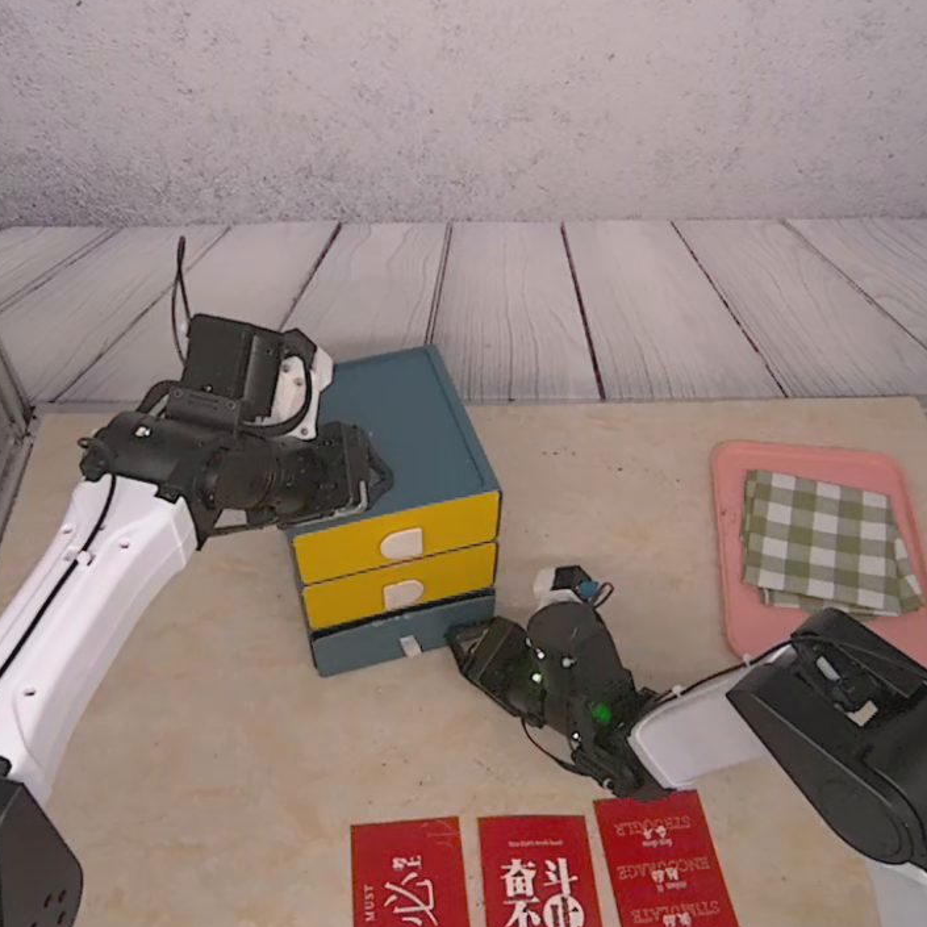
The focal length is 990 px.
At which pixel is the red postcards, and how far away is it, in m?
(668, 888), 0.856 m
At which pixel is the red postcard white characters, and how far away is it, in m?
(541, 903), 0.848 m
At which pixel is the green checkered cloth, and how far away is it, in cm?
(809, 546), 108.1 cm
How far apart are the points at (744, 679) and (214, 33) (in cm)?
73.9
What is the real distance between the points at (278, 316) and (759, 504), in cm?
59.6
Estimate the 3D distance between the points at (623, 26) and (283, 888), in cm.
83.6
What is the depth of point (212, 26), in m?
0.924
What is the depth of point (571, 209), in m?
1.070
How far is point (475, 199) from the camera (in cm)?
106.3
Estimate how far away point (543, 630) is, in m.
0.803
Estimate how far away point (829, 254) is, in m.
1.112
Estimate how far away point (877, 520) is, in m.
1.106
